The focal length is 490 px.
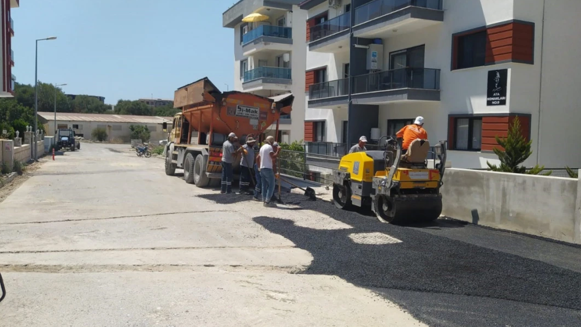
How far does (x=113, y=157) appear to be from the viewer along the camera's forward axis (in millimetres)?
35435

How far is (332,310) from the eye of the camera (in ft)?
18.0

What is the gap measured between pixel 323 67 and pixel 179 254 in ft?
68.8

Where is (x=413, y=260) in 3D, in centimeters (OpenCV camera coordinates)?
(182, 143, 727)

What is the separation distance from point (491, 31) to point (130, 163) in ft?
67.3

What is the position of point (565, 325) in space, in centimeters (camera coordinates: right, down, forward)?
(286, 169, 513)

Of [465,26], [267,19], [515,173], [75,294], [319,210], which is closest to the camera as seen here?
[75,294]

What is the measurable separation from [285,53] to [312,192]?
24.0 meters

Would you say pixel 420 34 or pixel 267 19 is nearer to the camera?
pixel 420 34

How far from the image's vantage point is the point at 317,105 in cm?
2525

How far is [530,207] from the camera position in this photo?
913 cm

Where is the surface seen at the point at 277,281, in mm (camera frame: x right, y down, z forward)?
(-169, 1548, 6474)

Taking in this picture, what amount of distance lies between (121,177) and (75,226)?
34.1ft

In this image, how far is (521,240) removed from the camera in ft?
28.7

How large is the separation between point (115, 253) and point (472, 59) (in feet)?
48.6

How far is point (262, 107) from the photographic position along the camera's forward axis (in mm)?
16724

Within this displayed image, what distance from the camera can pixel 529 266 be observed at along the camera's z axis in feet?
22.8

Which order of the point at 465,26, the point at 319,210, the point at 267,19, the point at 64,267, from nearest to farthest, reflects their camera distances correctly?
the point at 64,267
the point at 319,210
the point at 465,26
the point at 267,19

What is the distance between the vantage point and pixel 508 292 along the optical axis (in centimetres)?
605

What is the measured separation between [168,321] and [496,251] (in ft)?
17.1

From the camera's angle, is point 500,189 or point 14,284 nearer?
point 14,284

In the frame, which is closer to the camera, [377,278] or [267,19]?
[377,278]

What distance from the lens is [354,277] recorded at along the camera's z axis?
21.9ft
